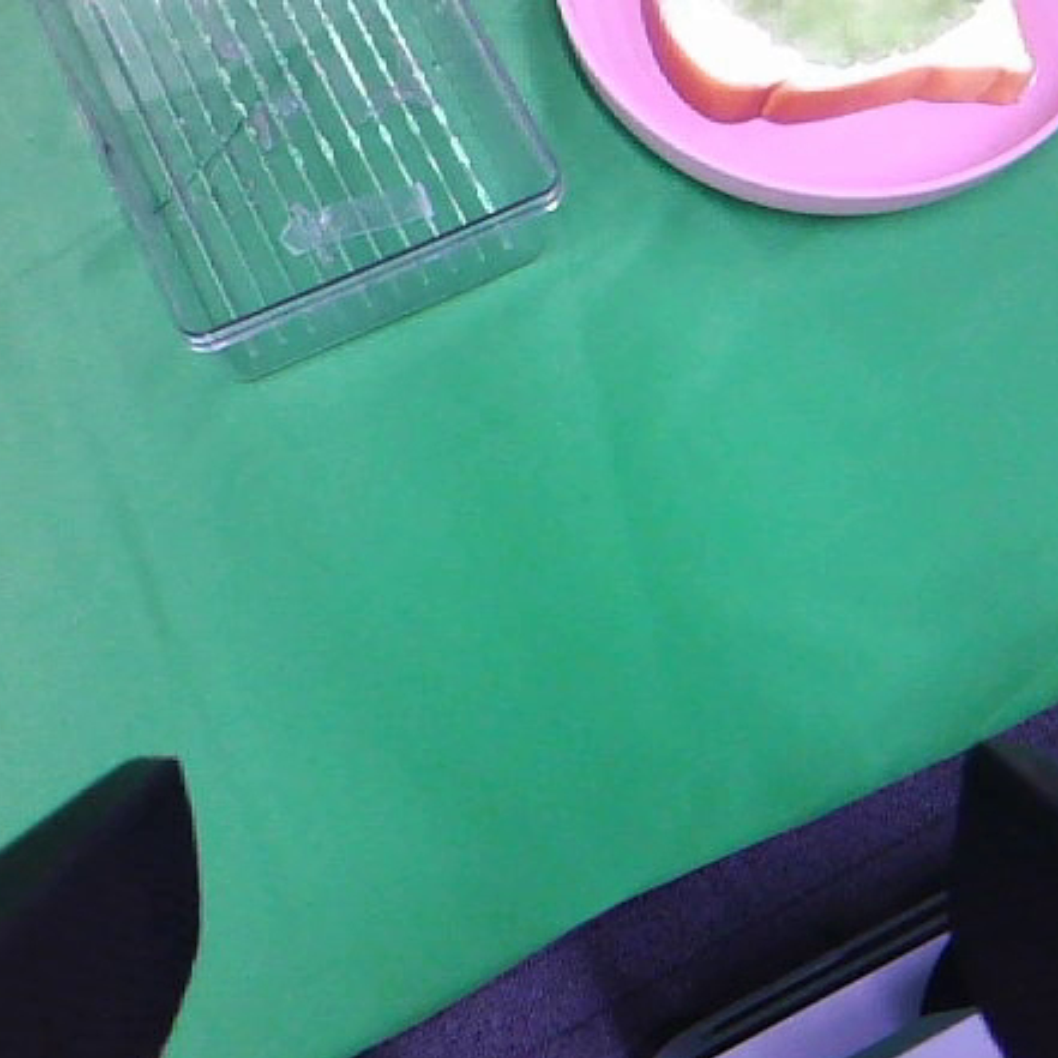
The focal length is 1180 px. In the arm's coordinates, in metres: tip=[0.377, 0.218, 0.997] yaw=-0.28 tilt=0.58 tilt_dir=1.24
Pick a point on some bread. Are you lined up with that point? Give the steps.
Bread: at (728, 65)
Where the gripper would land: (521, 802)
Error right in the picture ≈ 0.068 m
Error up in the picture ≈ 0.259 m
Picture right, in the arm's axes = (cos(yaw), sin(yaw)) = (cos(-0.28), sin(-0.28)) = (0.961, -0.276)
Picture up, in the arm's axes = (-sin(yaw), cos(yaw)) = (0.276, 0.961)
Move = error right × picture right + error up × picture up = 0.068 × (0.961, -0.276) + 0.259 × (0.276, 0.961) = (0.137, 0.230) m
Goal = tip + move = (0.377, 0.218) + (0.137, 0.230) = (0.514, 0.448) m
Length of the move = √(0.137² + 0.230²) = 0.268 m
Lined up (within 0.02 m)? 0.268 ≥ 0.02, so no
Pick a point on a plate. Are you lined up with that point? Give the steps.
Plate: at (908, 154)
Where the gripper would land: (521, 802)
Error right in the picture ≈ 0.137 m
Error up in the picture ≈ 0.234 m
Picture right, in the arm's axes = (cos(yaw), sin(yaw)) = (cos(-0.28), sin(-0.28)) = (0.961, -0.276)
Picture up, in the arm's axes = (-sin(yaw), cos(yaw)) = (0.276, 0.961)
Move = error right × picture right + error up × picture up = 0.137 × (0.961, -0.276) + 0.234 × (0.276, 0.961) = (0.196, 0.187) m
Goal = tip + move = (0.377, 0.218) + (0.196, 0.187) = (0.573, 0.405) m
Length of the move = √(0.196² + 0.187²) = 0.271 m
Lined up (within 0.02 m)? 0.271 ≥ 0.02, so no
